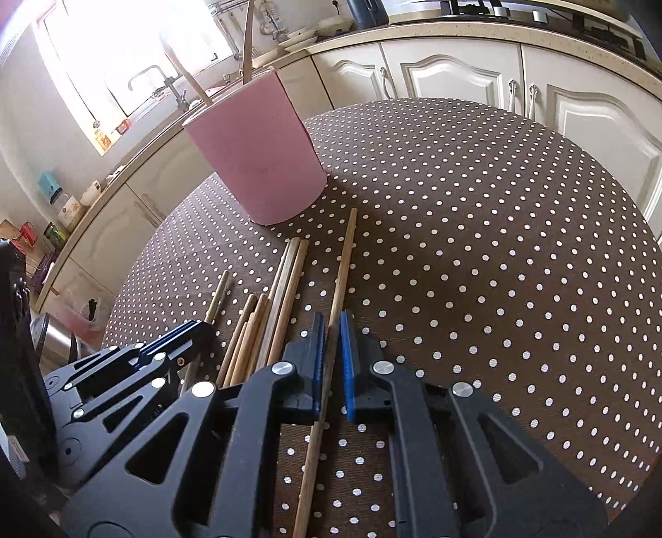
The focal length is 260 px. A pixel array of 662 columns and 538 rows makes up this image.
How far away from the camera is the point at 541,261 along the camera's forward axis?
0.106 meters

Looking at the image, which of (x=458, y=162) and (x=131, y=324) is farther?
(x=131, y=324)

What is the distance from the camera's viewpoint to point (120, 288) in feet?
2.809

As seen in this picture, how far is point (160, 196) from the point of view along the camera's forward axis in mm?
804

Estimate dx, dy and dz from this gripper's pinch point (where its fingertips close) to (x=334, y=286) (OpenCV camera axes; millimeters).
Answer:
(0, -17, 21)

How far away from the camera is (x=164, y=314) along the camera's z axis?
19.6cm

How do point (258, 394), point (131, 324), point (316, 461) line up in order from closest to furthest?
point (258, 394) → point (316, 461) → point (131, 324)

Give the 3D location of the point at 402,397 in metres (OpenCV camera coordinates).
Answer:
(0.020, 0.041, 0.062)

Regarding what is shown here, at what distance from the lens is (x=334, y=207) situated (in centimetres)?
19.5

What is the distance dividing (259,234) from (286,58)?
0.948 meters

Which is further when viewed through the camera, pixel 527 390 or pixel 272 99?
pixel 272 99

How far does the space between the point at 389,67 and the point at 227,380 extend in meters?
0.810

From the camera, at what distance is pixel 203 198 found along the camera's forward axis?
317 millimetres

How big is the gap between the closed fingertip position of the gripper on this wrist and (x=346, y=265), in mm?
39

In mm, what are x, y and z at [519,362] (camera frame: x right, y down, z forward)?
(84, 49, 85)

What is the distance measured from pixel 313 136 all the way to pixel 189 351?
0.926 feet

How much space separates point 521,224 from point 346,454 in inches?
6.21

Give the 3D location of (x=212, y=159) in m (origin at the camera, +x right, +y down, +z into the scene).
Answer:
(-0.091, -0.072, 0.169)

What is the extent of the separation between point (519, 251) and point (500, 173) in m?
0.073

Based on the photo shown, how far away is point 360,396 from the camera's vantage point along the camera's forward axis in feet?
0.222

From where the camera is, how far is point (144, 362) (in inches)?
4.29

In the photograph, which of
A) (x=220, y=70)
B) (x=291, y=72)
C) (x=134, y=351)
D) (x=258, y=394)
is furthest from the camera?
(x=220, y=70)

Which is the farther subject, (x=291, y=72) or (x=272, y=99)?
(x=291, y=72)

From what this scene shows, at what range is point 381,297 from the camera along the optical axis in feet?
0.441

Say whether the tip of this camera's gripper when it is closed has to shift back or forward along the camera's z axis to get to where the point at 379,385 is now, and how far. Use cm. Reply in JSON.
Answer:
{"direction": "back", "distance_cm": 5.8}

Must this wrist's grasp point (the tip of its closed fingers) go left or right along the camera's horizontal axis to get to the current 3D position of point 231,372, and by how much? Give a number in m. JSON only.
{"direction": "left", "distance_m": 0.060}

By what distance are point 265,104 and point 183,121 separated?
0.837 metres
